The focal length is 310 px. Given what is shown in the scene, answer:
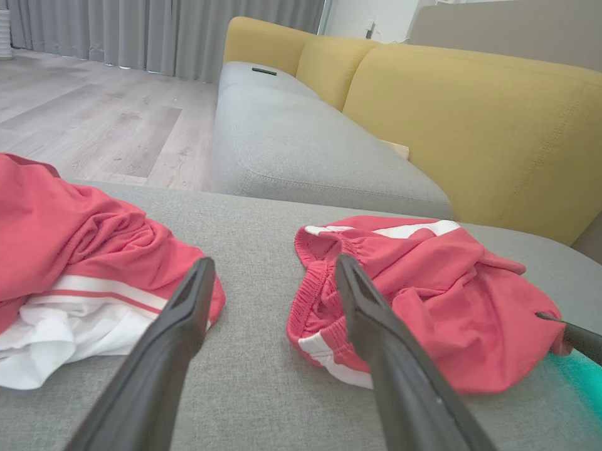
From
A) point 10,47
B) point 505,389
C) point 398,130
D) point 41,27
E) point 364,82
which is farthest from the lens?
point 41,27

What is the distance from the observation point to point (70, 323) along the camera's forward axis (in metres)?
0.165

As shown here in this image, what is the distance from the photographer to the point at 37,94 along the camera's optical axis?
5.602 ft

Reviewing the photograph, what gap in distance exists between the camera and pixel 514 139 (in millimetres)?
708

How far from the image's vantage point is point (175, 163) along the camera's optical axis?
1333 millimetres

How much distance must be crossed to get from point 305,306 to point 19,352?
0.179 meters

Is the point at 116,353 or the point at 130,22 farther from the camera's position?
the point at 130,22

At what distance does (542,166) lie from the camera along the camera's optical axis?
2.215 ft

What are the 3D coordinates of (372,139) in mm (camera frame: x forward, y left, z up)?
(1034, -230, 280)

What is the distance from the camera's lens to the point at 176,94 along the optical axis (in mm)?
2485

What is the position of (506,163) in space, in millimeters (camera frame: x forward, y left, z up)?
(720, -457, 137)

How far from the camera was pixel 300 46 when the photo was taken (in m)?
2.556

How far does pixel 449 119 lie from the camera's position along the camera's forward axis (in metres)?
0.902

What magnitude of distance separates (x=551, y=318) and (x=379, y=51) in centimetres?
143.4

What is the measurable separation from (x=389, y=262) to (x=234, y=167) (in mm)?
462

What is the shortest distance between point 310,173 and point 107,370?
54.2cm

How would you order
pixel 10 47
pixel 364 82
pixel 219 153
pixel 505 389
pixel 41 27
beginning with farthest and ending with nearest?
pixel 41 27 > pixel 10 47 > pixel 364 82 > pixel 219 153 > pixel 505 389

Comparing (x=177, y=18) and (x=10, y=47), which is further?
(x=177, y=18)

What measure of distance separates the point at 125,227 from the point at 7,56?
132.99 inches

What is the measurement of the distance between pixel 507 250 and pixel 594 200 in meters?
0.465

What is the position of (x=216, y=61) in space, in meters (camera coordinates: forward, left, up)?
(3.298, 0.913, 1.779)

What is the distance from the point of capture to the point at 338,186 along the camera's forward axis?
0.660m

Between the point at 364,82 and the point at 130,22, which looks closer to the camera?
the point at 364,82
